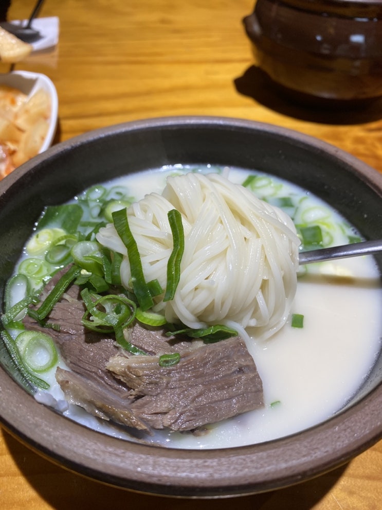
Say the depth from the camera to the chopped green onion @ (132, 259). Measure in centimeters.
26.8 cm.

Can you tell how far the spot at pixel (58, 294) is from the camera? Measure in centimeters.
28.0 cm.

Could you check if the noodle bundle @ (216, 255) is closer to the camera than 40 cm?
Yes.

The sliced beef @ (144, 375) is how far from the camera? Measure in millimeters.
251 mm.

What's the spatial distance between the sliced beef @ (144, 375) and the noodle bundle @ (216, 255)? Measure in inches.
2.4 in.

